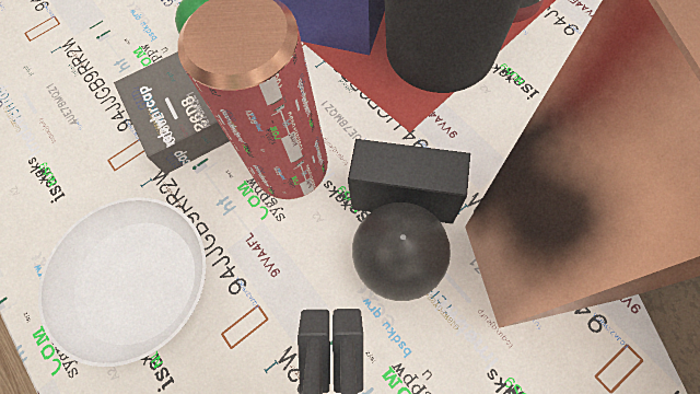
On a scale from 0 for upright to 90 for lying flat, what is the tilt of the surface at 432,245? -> ~55 degrees
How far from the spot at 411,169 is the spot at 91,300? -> ~22 cm
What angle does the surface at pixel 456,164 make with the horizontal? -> ~0 degrees
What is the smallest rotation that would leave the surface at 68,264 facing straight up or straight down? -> ~50 degrees
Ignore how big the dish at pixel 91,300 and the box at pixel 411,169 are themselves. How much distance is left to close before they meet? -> ~10 cm
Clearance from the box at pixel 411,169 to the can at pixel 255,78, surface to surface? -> ~2 cm
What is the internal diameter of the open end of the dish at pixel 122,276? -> ~10 cm
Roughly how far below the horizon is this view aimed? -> ~68 degrees
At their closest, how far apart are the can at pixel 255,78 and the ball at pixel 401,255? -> ~5 cm
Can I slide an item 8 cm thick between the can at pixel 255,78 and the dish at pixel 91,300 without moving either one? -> no
